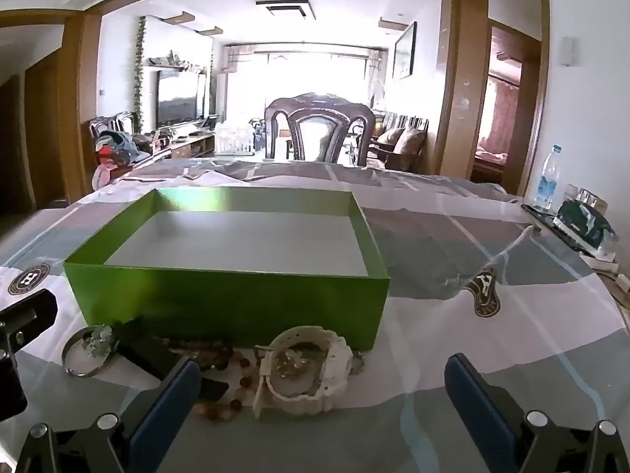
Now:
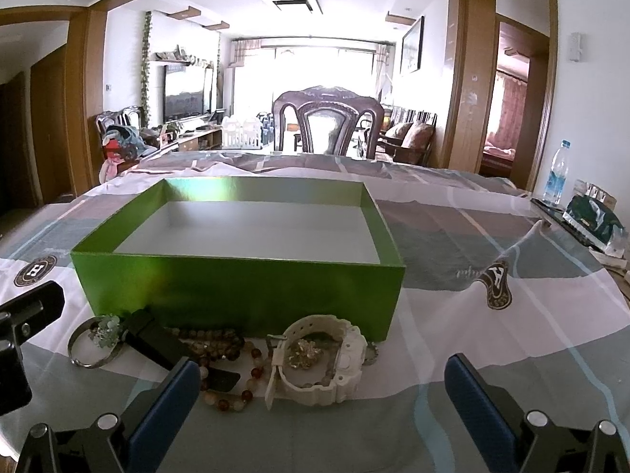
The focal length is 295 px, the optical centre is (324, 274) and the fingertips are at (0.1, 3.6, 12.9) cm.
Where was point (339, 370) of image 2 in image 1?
[325, 381]
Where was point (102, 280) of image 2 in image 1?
[94, 290]
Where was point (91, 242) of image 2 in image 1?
[83, 253]
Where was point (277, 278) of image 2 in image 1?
[264, 290]
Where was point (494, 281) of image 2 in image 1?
[482, 289]
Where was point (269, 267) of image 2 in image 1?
[257, 279]
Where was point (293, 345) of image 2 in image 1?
[280, 355]
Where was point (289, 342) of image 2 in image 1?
[277, 352]
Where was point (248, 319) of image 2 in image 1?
[236, 330]
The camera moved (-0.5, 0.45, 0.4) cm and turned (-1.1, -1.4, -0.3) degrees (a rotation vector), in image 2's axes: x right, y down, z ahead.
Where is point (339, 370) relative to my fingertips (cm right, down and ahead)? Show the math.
Match in image 1: (325, 381)
Lens distortion: small
Without the rotation = (325, 381) rotated by (1.1, 1.4, 0.3) degrees = (332, 375)
Disparity in x = 332 - 339 = -7 px, too small to triangulate
Estimated depth ≈ 17.8 cm
Right of the camera ≈ 1.0 cm
Down from the camera ≈ 6.1 cm
From the fingertips = (right, down, depth) - fingertips = (1.0, 6.1, 17.8) - (0.1, 3.6, 12.9) = (0.9, 2.5, 4.9) cm
Would closing now pinch that exact spot? no
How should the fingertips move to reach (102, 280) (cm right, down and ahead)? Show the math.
Match in image 1: (94, 290)
Lens distortion: too large to triangulate
Estimated depth ≈ 19.5 cm
Right of the camera ≈ -18.6 cm
Down from the camera ≈ 0.5 cm
From the fingertips = (right, down, depth) - fingertips = (-18.6, 0.5, 19.5) - (0.1, 3.6, 12.9) = (-18.7, -3.1, 6.6) cm
Would closing now pinch that exact spot? no
